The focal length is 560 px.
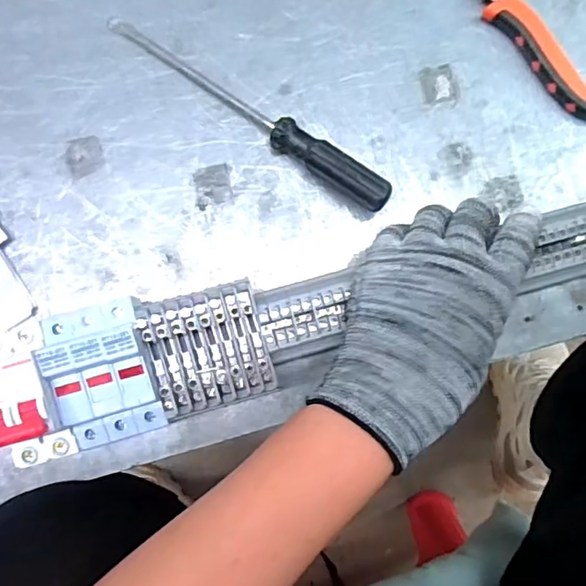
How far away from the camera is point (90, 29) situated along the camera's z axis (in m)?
0.370

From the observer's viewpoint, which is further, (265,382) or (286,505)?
(265,382)

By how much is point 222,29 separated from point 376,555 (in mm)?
707

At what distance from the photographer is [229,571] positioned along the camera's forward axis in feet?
0.776

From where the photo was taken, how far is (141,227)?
365 mm

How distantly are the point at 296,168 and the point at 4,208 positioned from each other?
0.607ft

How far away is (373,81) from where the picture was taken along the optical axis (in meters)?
0.383

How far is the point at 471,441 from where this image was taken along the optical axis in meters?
0.776

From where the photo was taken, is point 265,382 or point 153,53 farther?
point 153,53

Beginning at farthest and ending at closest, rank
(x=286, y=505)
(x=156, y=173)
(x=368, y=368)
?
(x=156, y=173)
(x=368, y=368)
(x=286, y=505)

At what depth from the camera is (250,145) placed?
37.4 centimetres

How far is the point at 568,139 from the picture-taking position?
39.0 centimetres

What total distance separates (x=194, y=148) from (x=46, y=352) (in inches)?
6.29

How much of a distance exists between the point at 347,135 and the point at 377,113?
0.025 m

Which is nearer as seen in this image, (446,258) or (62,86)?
(446,258)

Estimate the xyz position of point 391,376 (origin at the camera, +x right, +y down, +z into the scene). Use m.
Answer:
(0.048, 0.042, 0.269)

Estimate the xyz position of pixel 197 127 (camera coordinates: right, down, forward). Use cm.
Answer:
(-6.1, -10.3, 37.2)

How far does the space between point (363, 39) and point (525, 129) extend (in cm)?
12.2

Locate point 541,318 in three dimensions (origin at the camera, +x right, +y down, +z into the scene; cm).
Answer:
(16.9, 1.8, 37.9)

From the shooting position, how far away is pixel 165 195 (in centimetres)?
36.7

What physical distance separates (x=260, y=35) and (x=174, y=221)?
131mm

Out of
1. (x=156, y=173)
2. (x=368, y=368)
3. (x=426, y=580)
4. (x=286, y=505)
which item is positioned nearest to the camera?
(x=286, y=505)

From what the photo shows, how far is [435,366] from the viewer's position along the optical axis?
26.9 centimetres
